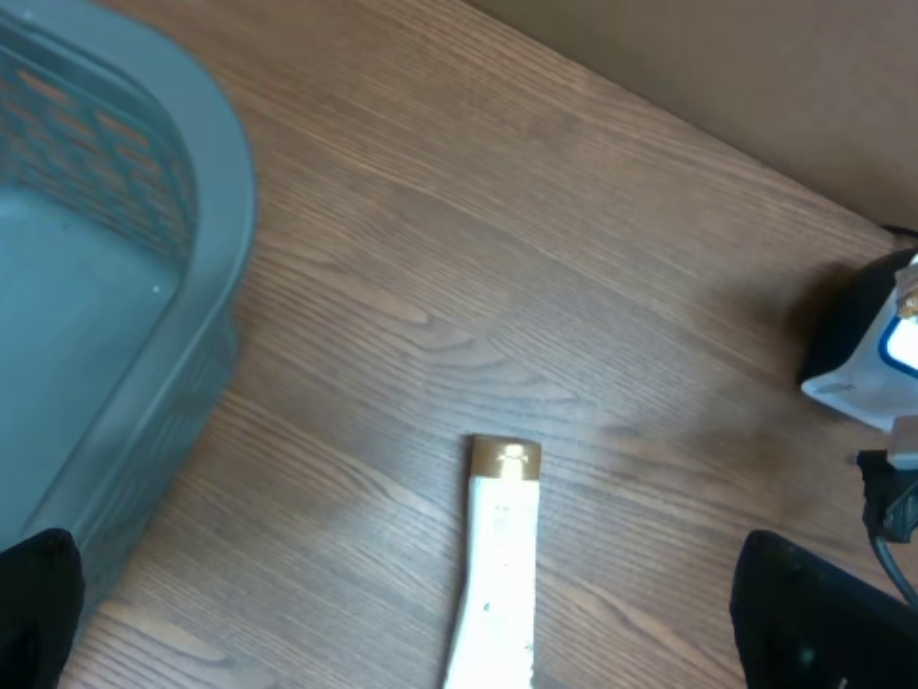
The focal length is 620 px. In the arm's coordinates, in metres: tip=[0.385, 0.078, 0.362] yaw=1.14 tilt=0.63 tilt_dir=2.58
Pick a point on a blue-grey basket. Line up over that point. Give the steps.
Blue-grey basket: at (81, 144)
Spot straight below the gripper: (343, 475)
Error right in the picture ≈ -0.130 m
Error up in the picture ≈ 0.155 m
Picture right, in the arm's axes = (cos(yaw), sin(yaw)) = (cos(1.14), sin(1.14)) = (0.418, 0.909)
Picture up, in the arm's axes = (-sin(yaw), cos(yaw)) = (-0.909, 0.418)
Move = error right × picture right + error up × picture up = -0.130 × (0.418, 0.909) + 0.155 × (-0.909, 0.418) = (-0.195, -0.053) m
Goal = tip + move = (0.385, 0.078) + (-0.195, -0.053) = (0.190, 0.025) m
Distance to move = √((-0.195)² + (-0.053)²) = 0.202 m
Lined up before moving (within 0.02 m)? 0.202 ≥ 0.02, so no
